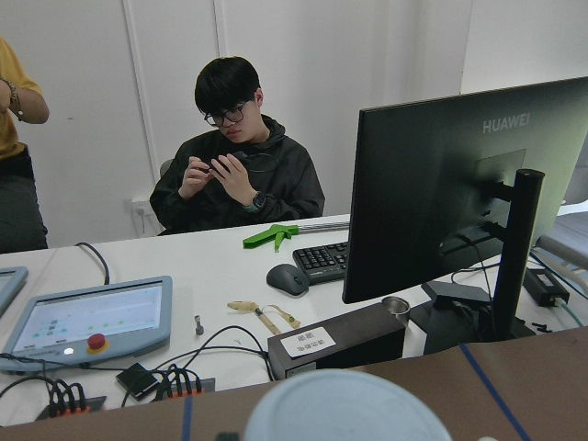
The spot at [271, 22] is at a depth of 2.1 meters.
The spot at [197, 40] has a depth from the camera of 2.1 meters.
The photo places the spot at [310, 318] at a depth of 0.9 meters.
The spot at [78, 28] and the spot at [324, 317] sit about 1.9 meters from each other.
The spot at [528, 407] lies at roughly 0.5 meters from the camera.
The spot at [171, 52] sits 2.1 meters from the camera.
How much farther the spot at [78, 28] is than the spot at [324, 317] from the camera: 1.1 meters.
